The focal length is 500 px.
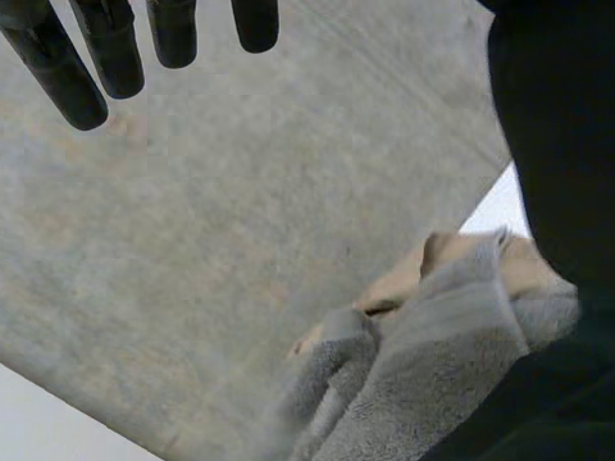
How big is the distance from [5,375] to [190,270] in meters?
0.261

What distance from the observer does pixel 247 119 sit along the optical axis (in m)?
0.599

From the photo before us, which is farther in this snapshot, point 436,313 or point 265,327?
point 265,327

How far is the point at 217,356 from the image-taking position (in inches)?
25.13

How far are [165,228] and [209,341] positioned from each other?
15.5 centimetres

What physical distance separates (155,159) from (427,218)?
34.7cm

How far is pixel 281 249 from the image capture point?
2.069 feet

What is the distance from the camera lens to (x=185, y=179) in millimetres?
596

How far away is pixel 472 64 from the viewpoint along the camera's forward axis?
2.098 ft

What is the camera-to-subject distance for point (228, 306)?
2.068ft

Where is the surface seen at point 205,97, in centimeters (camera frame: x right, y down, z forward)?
(-12.0, -15.5, 58.6)

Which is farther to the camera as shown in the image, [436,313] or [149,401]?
[149,401]

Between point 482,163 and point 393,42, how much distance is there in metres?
0.189

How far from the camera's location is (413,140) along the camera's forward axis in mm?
640

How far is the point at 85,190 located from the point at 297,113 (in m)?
0.269

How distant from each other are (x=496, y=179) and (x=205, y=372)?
45.0 centimetres

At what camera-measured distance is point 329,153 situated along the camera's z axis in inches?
24.53

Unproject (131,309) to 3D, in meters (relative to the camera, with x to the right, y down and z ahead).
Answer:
(-0.219, 0.098, 0.608)

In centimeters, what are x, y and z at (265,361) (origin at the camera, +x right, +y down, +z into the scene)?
(-5.5, 17.2, 65.1)

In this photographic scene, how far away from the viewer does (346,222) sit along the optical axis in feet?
2.102
